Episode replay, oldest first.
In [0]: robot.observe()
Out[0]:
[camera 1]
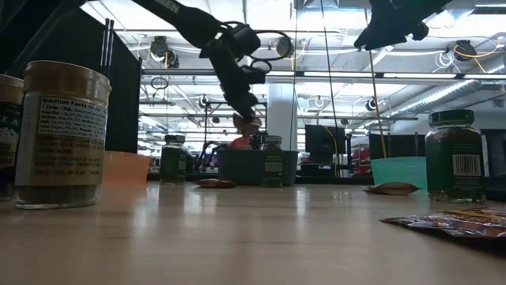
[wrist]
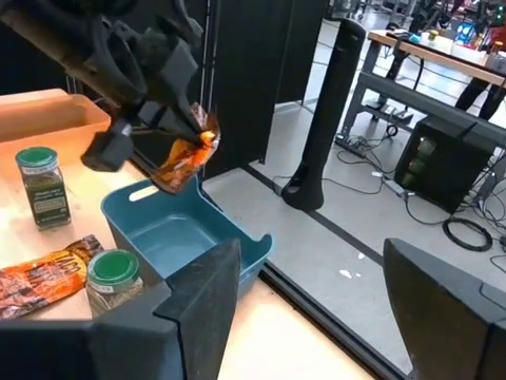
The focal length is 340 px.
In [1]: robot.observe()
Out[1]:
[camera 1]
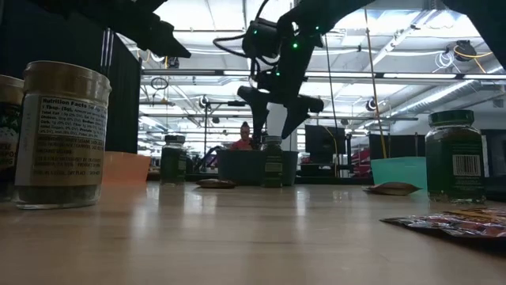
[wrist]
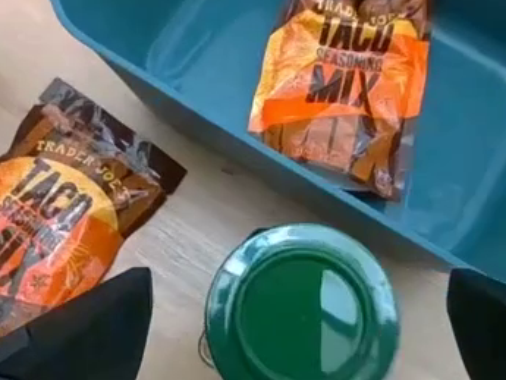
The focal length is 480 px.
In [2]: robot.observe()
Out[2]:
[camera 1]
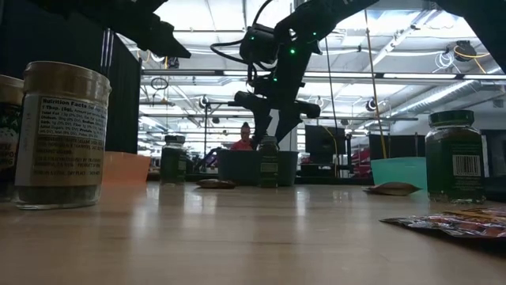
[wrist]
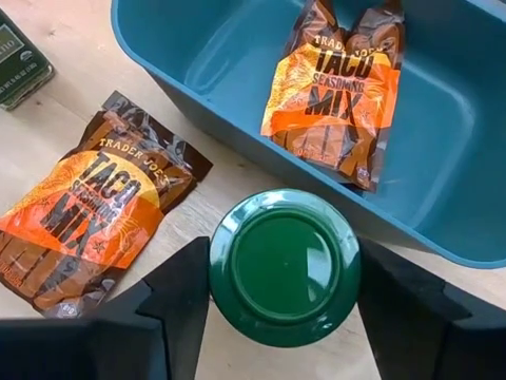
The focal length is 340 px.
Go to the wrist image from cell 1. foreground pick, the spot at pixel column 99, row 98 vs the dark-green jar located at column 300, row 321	dark-green jar located at column 300, row 321
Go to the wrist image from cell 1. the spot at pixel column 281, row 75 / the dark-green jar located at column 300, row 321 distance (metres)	0.14
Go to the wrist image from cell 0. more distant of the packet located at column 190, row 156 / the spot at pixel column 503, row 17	spot at pixel column 503, row 17
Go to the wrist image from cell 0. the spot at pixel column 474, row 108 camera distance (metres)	2.38
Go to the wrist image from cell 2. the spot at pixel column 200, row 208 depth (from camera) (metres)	0.21
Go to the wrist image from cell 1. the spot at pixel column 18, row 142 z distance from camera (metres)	0.22
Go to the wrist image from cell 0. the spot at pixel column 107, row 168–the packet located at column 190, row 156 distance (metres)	0.10
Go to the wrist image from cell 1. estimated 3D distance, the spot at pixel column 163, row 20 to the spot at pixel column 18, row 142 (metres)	0.09
